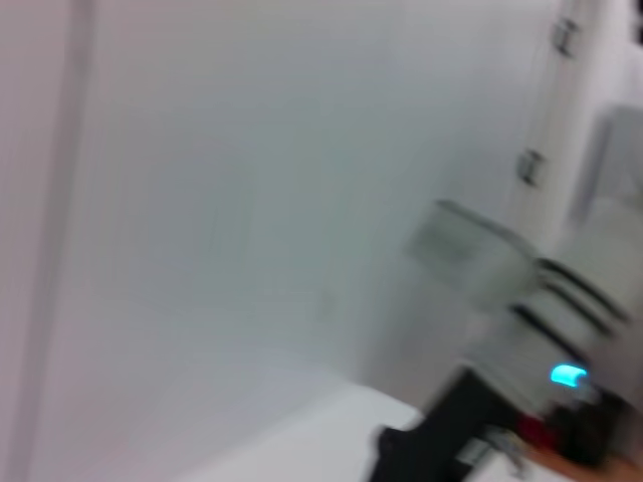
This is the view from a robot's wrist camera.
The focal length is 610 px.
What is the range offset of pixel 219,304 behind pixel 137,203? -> about 10.6 cm
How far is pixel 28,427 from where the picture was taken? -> about 42.7 cm
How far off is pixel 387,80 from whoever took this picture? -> about 67.6 cm
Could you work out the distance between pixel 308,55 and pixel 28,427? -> about 37.6 cm
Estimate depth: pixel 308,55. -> about 55.5 cm
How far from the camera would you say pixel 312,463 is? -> about 64.6 cm
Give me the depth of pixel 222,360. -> about 57.8 cm
